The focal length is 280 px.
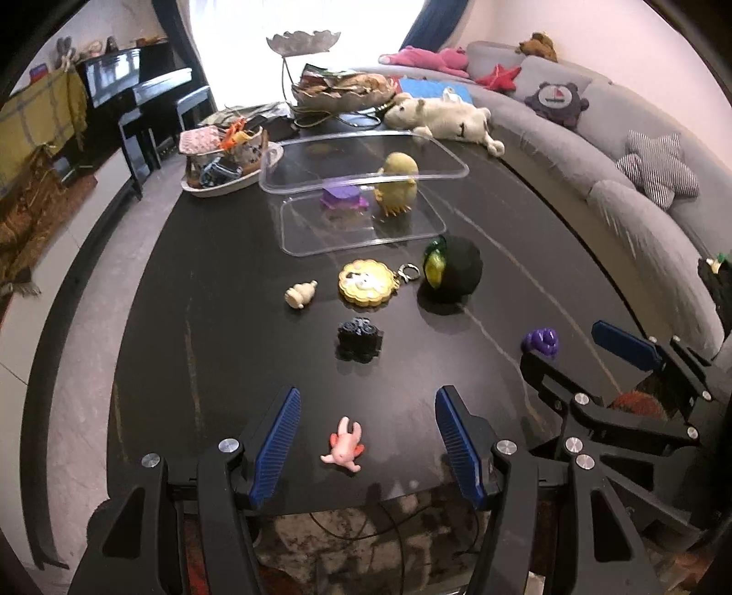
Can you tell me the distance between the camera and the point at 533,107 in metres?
1.094

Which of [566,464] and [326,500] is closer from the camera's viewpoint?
[566,464]

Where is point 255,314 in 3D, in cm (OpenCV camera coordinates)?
(-11.3, -0.4, 27.3)

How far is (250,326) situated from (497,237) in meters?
0.336

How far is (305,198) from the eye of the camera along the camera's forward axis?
38.9 centimetres

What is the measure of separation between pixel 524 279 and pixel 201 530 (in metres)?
0.369

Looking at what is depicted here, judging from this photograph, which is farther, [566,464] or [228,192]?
[228,192]

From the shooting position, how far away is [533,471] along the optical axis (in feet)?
0.198

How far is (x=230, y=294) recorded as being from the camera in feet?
0.940

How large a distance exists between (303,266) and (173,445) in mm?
233

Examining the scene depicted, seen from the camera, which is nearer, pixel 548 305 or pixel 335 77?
pixel 548 305

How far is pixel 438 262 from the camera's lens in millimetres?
253

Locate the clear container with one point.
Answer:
(366, 181)

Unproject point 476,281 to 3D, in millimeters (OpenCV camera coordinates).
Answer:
(104, -35, 254)

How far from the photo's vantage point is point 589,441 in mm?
69

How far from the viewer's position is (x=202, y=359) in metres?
0.241

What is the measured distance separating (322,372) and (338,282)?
0.100 meters

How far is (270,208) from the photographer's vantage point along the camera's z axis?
37.9 cm
